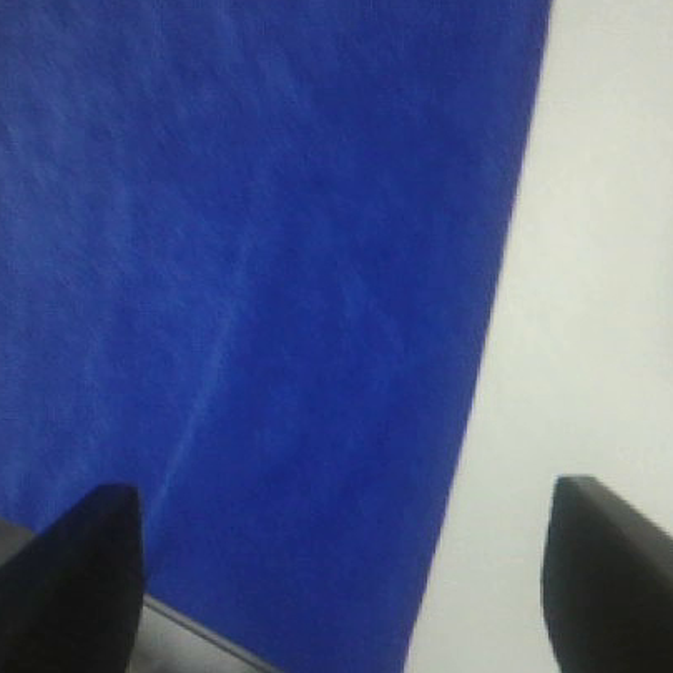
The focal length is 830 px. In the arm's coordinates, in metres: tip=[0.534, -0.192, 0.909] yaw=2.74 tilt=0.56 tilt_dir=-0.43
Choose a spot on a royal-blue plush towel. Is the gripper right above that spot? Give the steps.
Royal-blue plush towel: pixel (191, 196)
Spot straight below the gripper: (614, 272)
Gap right in the picture ~ -0.160 m
Gap up in the picture ~ 0.007 m
Picture right, in the arm's axes = (cos(yaw), sin(yaw)) = (cos(2.74), sin(2.74)) = (-0.920, 0.391)
Picture up, in the arm's axes = (-sin(yaw), cos(yaw)) = (-0.391, -0.920)
Move = gap right * picture right + gap up * picture up = -0.160 * (-0.920, 0.391) + 0.007 * (-0.391, -0.920) = (0.144, -0.069) m
Target = tip + move = (0.534, -0.192) + (0.144, -0.069) = (0.678, -0.261) m
Distance to move = sqrt(0.144**2 + (-0.069)**2) = 0.160 m
Lined up (within 0.02 m)? 0.160 >= 0.02, so no
